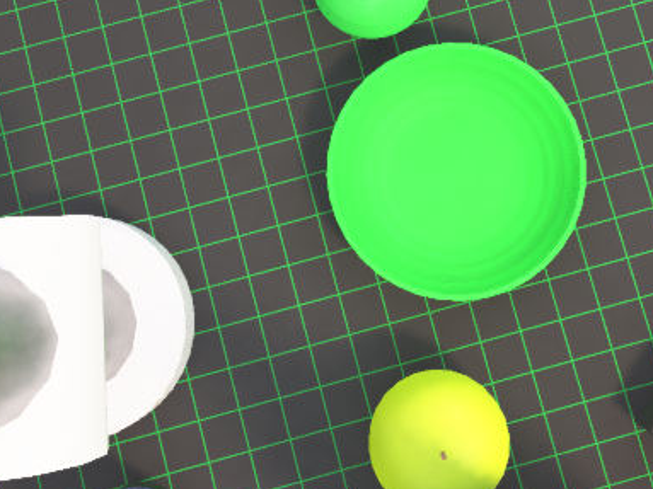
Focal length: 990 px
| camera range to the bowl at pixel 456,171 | 57cm |
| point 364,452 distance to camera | 58cm |
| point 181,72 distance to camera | 59cm |
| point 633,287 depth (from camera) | 57cm |
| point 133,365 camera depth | 55cm |
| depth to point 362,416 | 58cm |
